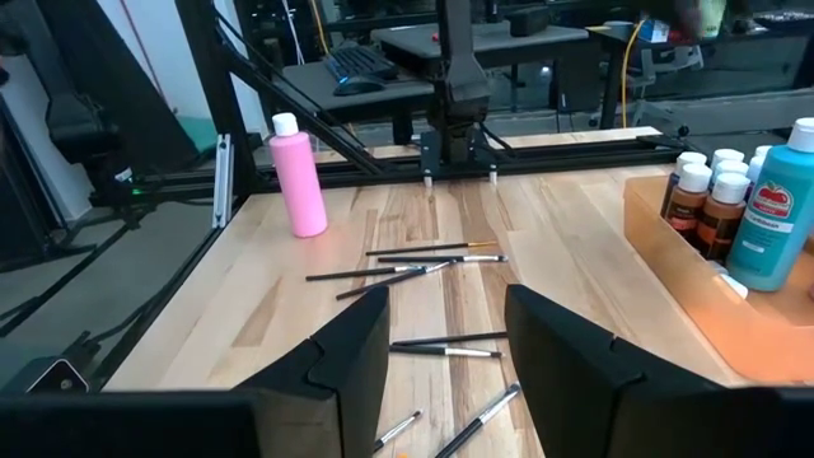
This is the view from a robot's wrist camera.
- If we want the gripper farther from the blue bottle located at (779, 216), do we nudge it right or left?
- left
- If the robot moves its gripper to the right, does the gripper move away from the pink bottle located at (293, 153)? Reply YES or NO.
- YES
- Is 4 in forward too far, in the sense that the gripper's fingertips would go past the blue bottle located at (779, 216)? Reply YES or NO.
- NO
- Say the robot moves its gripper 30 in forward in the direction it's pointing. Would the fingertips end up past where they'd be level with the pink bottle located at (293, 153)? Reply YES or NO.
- YES
